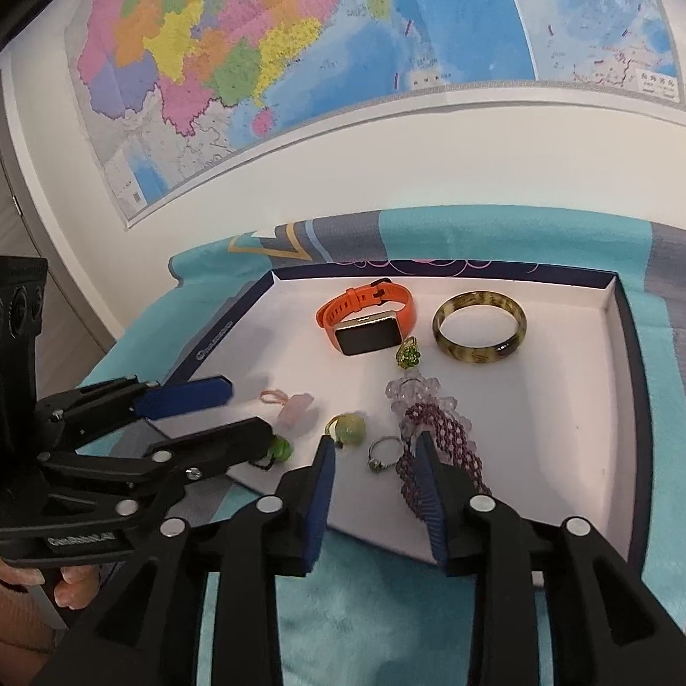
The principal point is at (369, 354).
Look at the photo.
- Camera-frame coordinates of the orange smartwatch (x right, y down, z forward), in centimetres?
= 0.7, -2.2, 20.4
